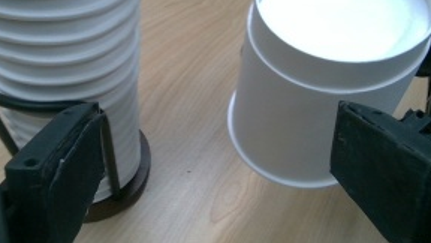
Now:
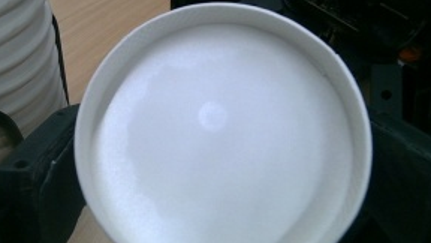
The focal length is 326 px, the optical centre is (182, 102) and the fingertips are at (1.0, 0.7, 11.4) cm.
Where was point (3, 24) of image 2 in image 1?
[113, 16]
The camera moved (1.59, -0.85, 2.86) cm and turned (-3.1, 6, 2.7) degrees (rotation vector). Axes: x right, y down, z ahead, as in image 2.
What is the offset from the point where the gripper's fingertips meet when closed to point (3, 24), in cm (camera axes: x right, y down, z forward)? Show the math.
In image 1: (113, 16)
Lens distortion: small
Without the rotation = (113, 16) rotated by (3.1, -6, -2.7) degrees = (70, -2)
Shift in x = 70 − 3 = 67 px
Pixels from centre = 70 − 182 = -112 px
Depth = (focal length × move right − pixels from centre × move ahead) ÷ shift = (326 × 1.59 − (-112) × 2.86) ÷ 67 = (518.34 − (-320.32)) ÷ 67 = 838.66 ÷ 67 = 12.5 cm
Right of the camera = (x − centre x) × depth ÷ focal length = (3 − 182) × 12.5 ÷ 326 = -6.9 cm
Down from the camera = (y − centre y) × depth ÷ focal length = (24 − 102) × 12.5 ÷ 326 = -3.0 cm
From the fingertips = (right, down, depth) − fingertips = (-6.9, -3.0, 12.5) − (1.0, 0.7, 11.4) = (-7.9, -3.7, 1.1) cm
If I closed now, would that point be between the fingertips? no
